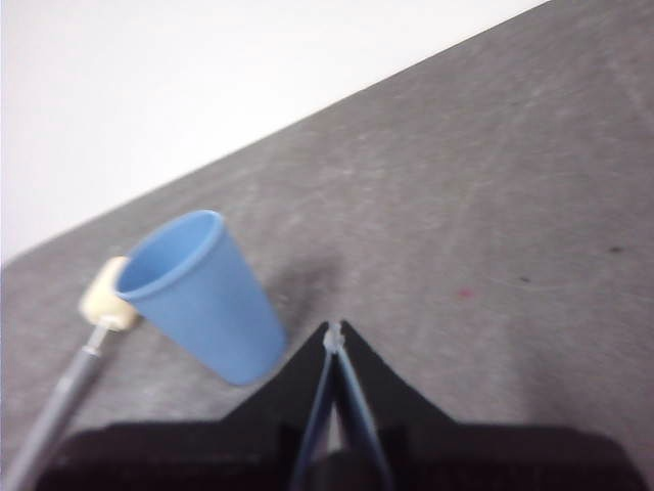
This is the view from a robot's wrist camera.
[request] Between the spot at 98,427 and the spot at 164,93, what's the distance?
A. 54 cm
B. 26 cm
[reply] A
[request] Estimate the distance from the camera to the spot at 200,142.
A. 123 cm
B. 193 cm
C. 79 cm
[reply] C
[request] How far away does the spot at 164,93 sit from the point where this was shot?
A. 127 cm
B. 217 cm
C. 74 cm
[reply] C
[request] For the spot at 241,341 and the spot at 98,427, whose distance to the camera is larger?
A. the spot at 98,427
B. the spot at 241,341
[reply] A
